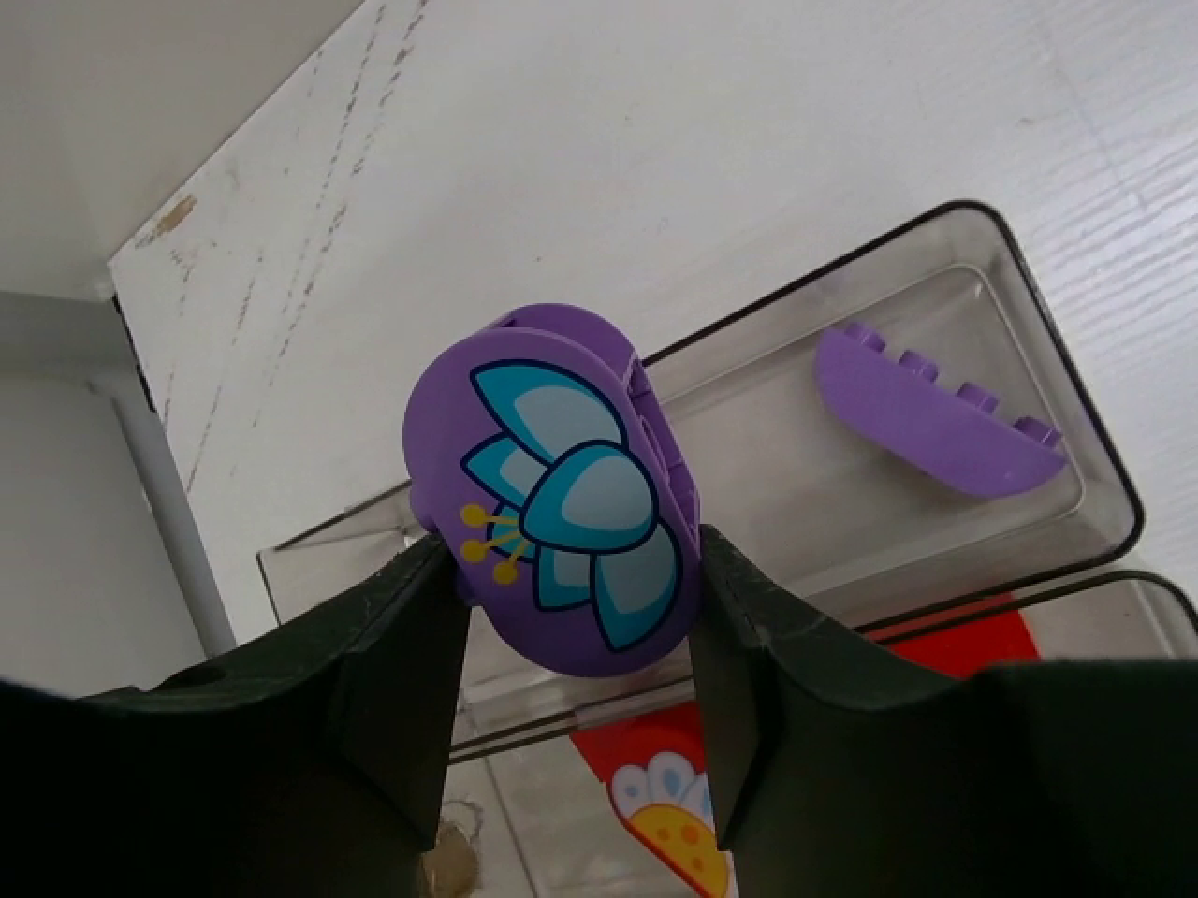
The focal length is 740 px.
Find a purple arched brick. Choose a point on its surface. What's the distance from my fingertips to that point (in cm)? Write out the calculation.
Where the fingertips would meet: at (575, 539), depth ≈ 14.9 cm
Purple arched brick: at (927, 405), depth ≈ 17.3 cm
Forward = object depth - fingertip depth = 17.3 - 14.9 = 2.4 cm
Right of the fingertips ≈ 8.3 cm
Down from the fingertips ≈ -2.9 cm
Distance = √(forward² + right² + down²) = √(2.4² + 8.3² + (-2.9)²) = 9.1 cm
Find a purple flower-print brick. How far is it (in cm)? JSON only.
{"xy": [560, 496], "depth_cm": 11.6}
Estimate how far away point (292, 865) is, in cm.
6.9
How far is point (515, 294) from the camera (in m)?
0.262
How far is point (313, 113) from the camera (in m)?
0.300
